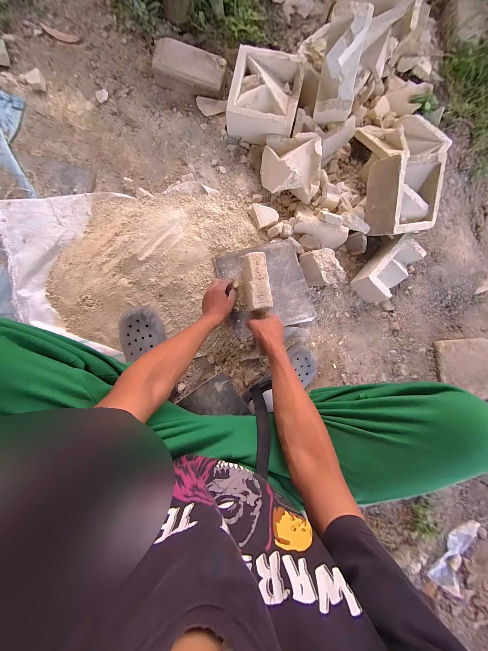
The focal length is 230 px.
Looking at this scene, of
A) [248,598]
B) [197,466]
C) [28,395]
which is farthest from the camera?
[197,466]

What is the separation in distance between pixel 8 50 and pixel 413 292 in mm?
1470

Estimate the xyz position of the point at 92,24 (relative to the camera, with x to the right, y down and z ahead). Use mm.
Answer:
(-470, -933, 699)

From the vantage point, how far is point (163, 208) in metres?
0.64

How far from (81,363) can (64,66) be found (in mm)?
981

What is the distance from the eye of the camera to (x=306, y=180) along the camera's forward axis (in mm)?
681

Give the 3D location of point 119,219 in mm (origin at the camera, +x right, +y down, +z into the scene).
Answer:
(-351, -300, 637)

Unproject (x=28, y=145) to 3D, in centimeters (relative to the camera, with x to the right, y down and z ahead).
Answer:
(-62.6, -52.0, 65.2)

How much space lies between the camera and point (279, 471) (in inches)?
15.65

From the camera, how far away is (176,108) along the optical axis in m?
0.71

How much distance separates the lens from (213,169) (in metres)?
0.71

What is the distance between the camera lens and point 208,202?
2.191 ft

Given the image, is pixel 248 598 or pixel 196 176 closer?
pixel 248 598

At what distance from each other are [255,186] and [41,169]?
2.045 feet

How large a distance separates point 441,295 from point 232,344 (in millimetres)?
776

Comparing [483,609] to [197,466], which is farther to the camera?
[483,609]

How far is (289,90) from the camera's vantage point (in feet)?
2.21

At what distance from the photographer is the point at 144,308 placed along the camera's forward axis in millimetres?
578

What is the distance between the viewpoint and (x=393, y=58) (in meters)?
0.76

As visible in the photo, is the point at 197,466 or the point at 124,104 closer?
the point at 197,466

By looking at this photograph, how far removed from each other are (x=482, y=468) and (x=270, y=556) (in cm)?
30.1

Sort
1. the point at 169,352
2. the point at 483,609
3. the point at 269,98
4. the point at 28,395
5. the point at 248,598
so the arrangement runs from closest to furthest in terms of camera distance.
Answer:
the point at 248,598 → the point at 28,395 → the point at 169,352 → the point at 269,98 → the point at 483,609

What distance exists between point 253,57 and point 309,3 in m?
0.46
